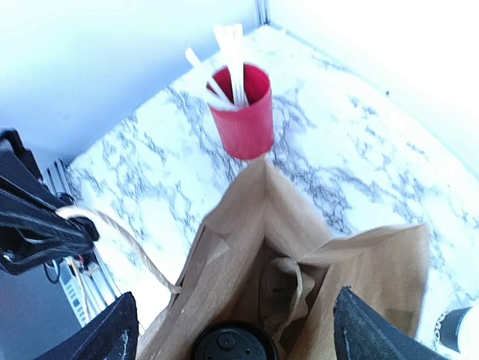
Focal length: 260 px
Moving straight along its axis, the tool tip reaches the level of the red cup after 13.3 in.
I can touch the black round lid with my fingertips by moving 0.2 in to the left, 6.0 in down and 2.6 in forward.
To grasp the brown paper bag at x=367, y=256, the jaws have to slide right.
Relative to the gripper, the red cup is on the right.
The range from the camera to the brown paper bag is 6.4 in.
